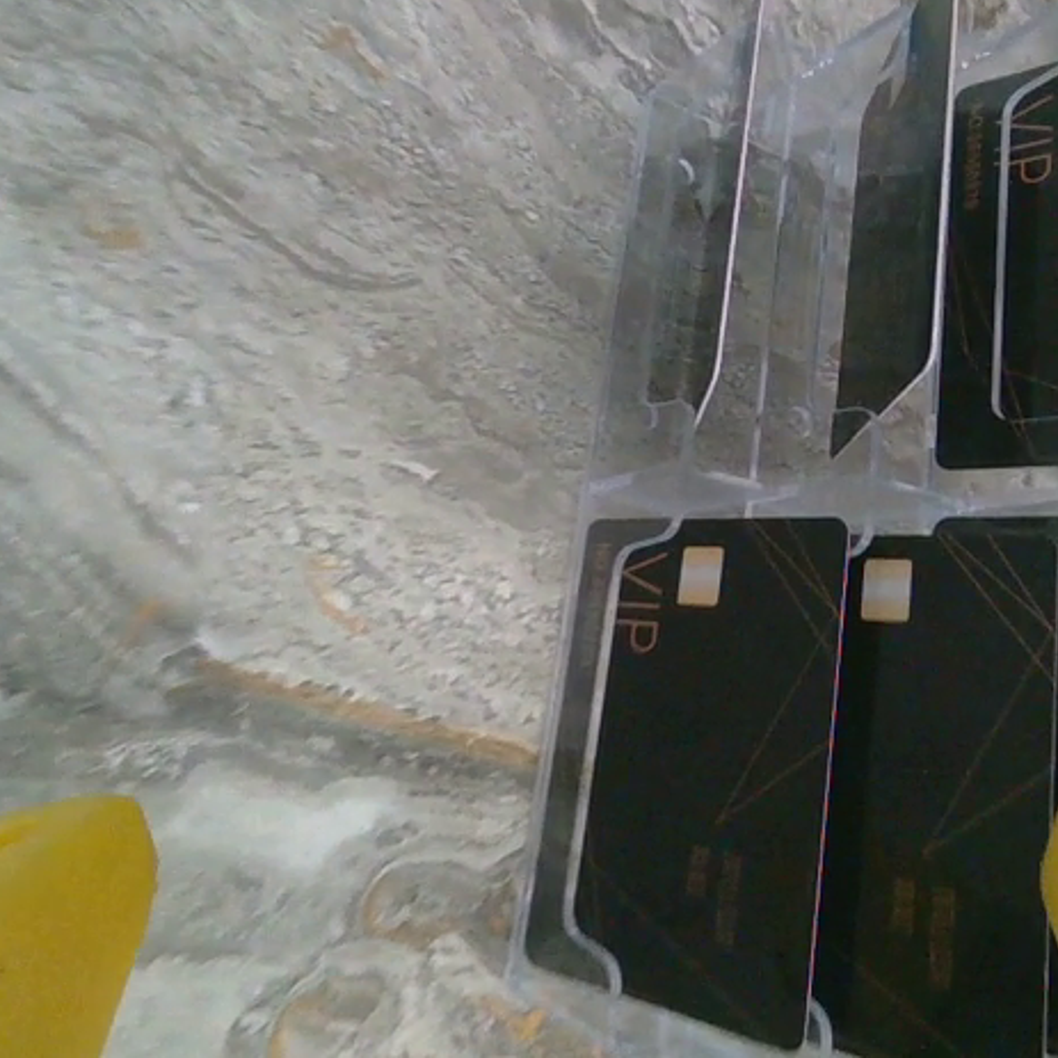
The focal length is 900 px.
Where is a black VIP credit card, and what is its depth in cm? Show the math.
Location: (931, 926)
Edge pixels: (829, 793), (1051, 800)
Apparent size = sqrt((1051 - 829)**2 + (800 - 793)**2) = 222 px
Physical size ~ 3.4 cm
Depth = focal length * physical size / apparent size = 900 * 3.4 / 222 = 13.8 cm
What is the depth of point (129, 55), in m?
0.16
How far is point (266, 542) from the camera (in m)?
0.16
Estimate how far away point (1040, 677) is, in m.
0.14
